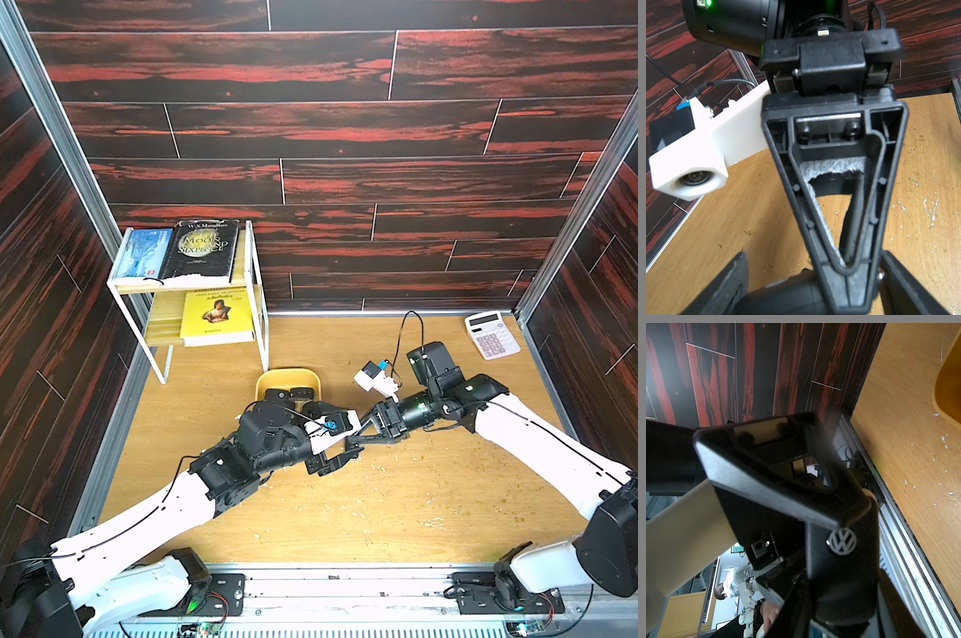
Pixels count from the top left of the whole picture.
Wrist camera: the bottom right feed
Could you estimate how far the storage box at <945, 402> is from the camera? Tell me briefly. 21.6 centimetres, roughly.
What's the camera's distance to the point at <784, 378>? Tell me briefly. Roughly 59.7 centimetres.
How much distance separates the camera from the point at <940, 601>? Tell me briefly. 25.6 centimetres, roughly.
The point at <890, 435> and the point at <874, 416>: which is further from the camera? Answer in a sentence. The point at <874, 416> is the more distant one.
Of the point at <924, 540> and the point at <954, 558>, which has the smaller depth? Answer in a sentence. The point at <954, 558> sits closer.
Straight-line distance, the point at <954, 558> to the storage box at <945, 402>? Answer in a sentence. It's about 22.2 centimetres.
